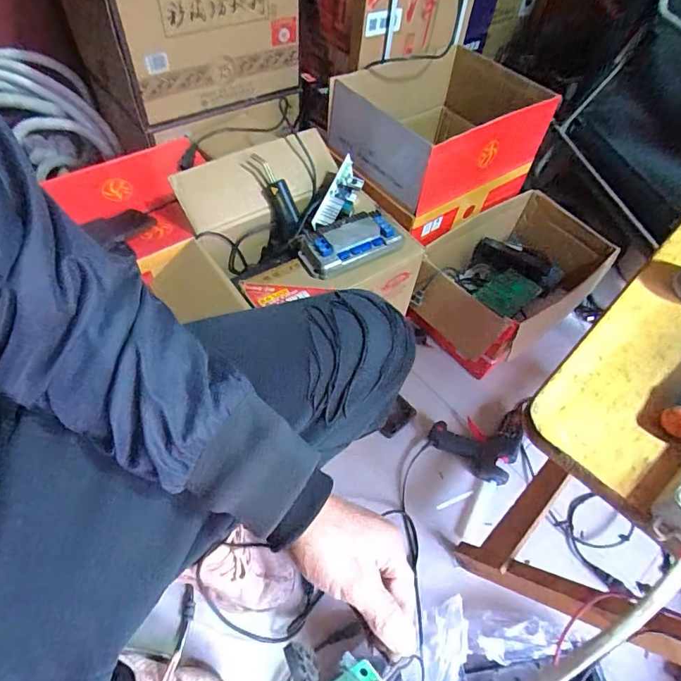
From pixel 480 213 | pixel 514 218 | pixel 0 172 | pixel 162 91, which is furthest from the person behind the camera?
pixel 514 218

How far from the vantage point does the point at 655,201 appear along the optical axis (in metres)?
1.120

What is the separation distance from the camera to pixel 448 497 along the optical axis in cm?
82.4

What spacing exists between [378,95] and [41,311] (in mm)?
889

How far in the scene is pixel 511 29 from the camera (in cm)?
144.1

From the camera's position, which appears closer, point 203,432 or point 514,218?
point 203,432

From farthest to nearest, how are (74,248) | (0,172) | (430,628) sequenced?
(430,628) → (74,248) → (0,172)

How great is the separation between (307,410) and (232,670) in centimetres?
51.2

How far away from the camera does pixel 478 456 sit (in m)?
0.860

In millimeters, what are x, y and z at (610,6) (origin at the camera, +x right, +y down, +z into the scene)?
(706, -871, 1178)

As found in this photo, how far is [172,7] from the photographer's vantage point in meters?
0.763

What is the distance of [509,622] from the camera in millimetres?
672

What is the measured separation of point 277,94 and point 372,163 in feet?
0.967

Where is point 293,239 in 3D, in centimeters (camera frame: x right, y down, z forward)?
(-8.5, -18.2, 81.1)

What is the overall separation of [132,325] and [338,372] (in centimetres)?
16.9

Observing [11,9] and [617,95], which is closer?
[11,9]

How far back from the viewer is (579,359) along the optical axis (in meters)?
0.345

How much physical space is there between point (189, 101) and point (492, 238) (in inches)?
28.12

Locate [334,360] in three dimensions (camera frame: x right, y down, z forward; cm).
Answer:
(-0.5, 1.7, 39.5)

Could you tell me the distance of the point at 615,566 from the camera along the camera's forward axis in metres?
0.757

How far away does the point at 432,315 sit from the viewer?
2.985ft

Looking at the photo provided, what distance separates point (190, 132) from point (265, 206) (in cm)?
26.7

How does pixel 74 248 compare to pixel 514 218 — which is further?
pixel 514 218
